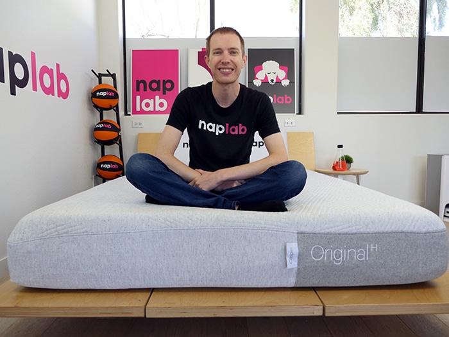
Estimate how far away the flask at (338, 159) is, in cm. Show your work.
Edges: (339, 144), (339, 171)
Actual size ~ 24.7 cm
Size in the image = 171 - 144 = 27 px
Focal length ~ 310 px
Depth = focal length * actual size / size in the image = 310 * 24.7 / 27 = 283.6 cm
